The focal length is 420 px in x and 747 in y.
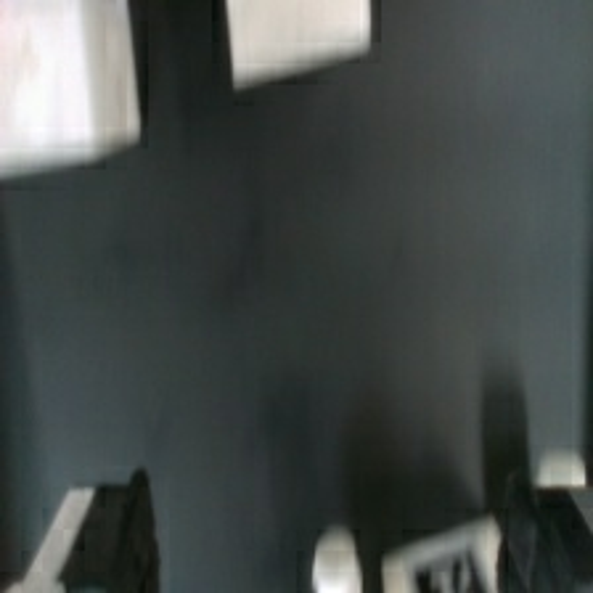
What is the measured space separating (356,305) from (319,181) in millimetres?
26

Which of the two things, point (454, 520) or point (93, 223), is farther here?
point (454, 520)

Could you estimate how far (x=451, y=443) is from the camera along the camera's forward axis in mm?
145

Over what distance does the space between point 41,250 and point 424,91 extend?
0.119 meters

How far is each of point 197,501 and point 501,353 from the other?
0.351 ft

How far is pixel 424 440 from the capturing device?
144mm

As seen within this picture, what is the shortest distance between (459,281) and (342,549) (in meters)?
0.065

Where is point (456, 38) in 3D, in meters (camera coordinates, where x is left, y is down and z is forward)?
(-0.047, -0.043, 0.126)

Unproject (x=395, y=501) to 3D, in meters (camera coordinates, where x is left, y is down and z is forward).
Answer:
(-0.033, 0.042, 0.147)

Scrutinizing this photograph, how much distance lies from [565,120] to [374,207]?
6.1 cm

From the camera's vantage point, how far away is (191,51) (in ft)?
0.398

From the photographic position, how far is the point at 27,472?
13.8 centimetres

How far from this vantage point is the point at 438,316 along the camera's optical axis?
138 millimetres

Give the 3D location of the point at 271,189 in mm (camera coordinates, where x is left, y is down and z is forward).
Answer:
(9, -18, 128)

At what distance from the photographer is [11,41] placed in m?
0.090

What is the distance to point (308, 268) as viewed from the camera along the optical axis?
13.3 cm

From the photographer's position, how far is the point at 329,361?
13.8cm

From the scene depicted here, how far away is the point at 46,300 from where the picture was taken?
129 mm

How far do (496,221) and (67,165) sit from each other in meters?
0.132
